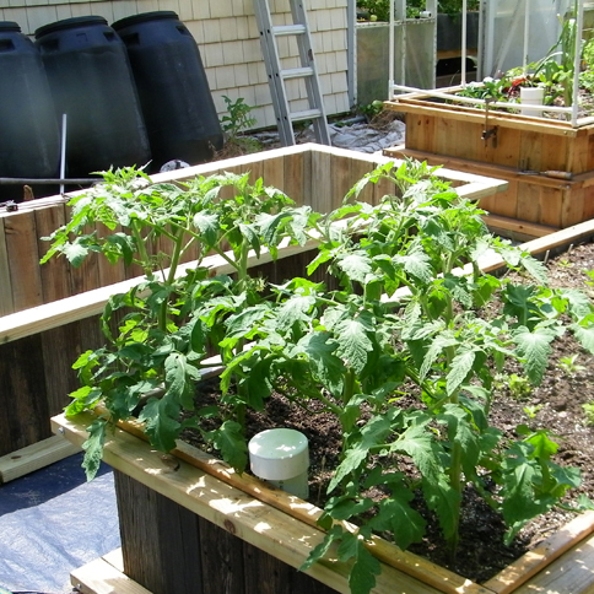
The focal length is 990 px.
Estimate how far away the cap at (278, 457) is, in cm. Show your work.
Edges: (249, 454), (309, 454)
Physical size ≈ 11.9 cm
Size in the image = 309 − 249 = 60 px
Depth = focal length × physical size ÷ size in the image = 990 × 11.9 ÷ 60 = 196.3 cm
